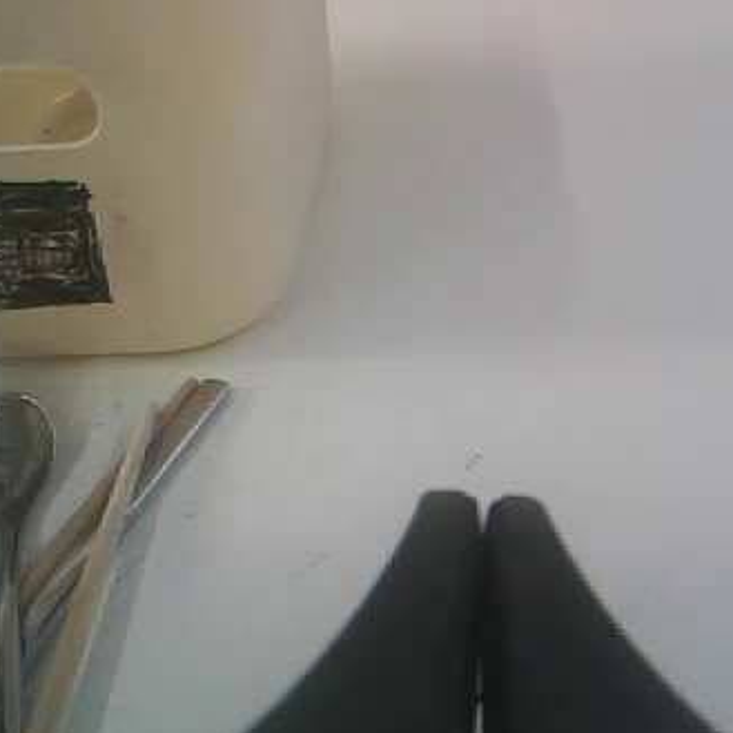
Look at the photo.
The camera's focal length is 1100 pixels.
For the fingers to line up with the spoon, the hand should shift 14.3 centimeters to the left.
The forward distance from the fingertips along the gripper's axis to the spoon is 21.0 centimeters.
